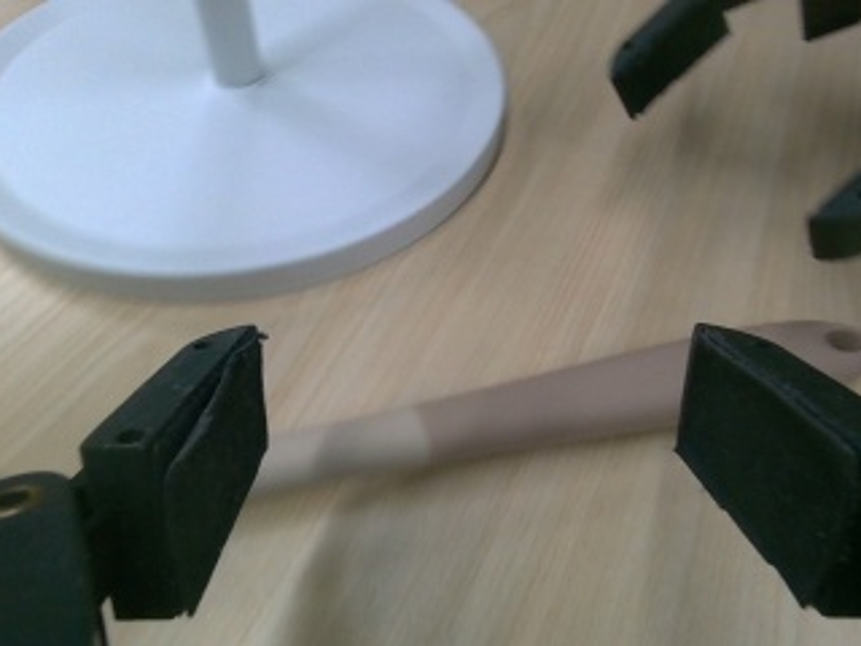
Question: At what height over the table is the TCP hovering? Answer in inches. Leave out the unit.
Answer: 1.7

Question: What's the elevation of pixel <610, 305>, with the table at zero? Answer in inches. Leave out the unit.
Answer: 0.0

